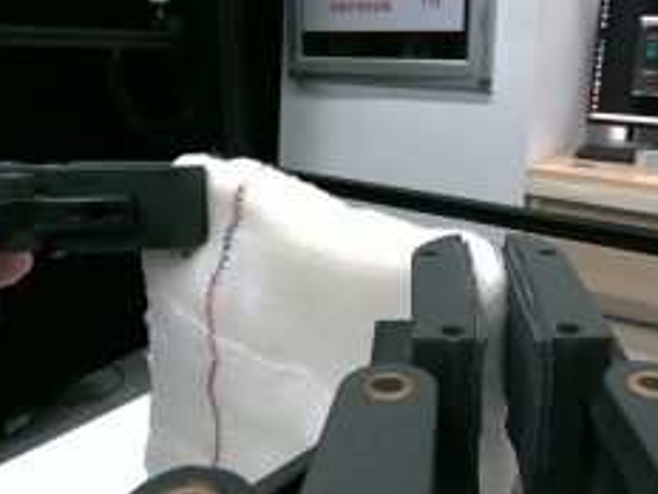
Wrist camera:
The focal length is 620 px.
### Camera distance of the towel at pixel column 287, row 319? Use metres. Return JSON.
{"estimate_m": 0.169}

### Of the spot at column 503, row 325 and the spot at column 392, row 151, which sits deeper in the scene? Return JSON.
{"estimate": "spot at column 392, row 151"}

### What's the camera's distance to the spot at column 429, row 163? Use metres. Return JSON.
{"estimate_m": 1.591}

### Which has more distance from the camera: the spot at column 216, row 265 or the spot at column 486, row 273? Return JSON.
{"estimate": "spot at column 216, row 265"}

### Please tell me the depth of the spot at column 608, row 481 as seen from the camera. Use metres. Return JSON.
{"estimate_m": 0.067}

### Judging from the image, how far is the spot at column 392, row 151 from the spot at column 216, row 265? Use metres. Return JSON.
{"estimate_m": 1.512}

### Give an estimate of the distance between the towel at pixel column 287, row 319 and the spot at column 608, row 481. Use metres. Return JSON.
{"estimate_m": 0.111}

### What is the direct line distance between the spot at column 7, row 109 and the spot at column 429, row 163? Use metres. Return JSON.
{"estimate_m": 0.954}

